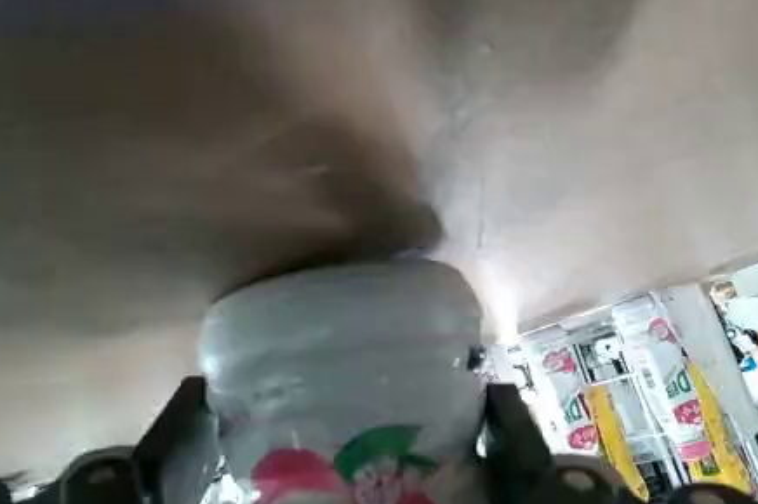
Determine how far the end effector tips are from the drink bottle at (x=348, y=456). 47 millimetres
